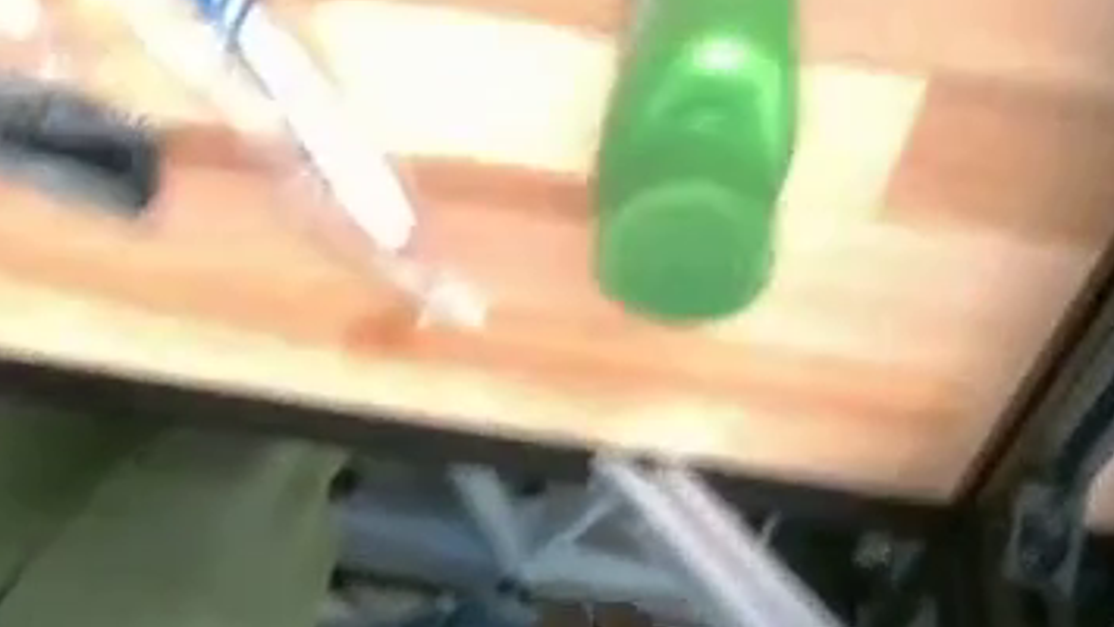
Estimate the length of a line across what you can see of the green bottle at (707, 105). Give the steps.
Real span ≈ 2.3 cm
Edge pixels: (614, 88), (796, 122)
Span in the image = √((796 − 614)² + (122 − 88)²) = 185 px
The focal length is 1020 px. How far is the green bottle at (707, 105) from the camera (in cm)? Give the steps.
Distance from the camera = focal length × real span ÷ span in the image = 1020 × 2.3 ÷ 185 = 12.7 cm
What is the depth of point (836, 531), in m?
0.29
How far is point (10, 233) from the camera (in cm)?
27.5
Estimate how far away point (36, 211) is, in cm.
26.7
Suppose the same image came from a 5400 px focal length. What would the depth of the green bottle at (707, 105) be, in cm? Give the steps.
Distance from the camera = focal length × real span ÷ span in the image = 5400 × 2.3 ÷ 185 = 67.1 cm
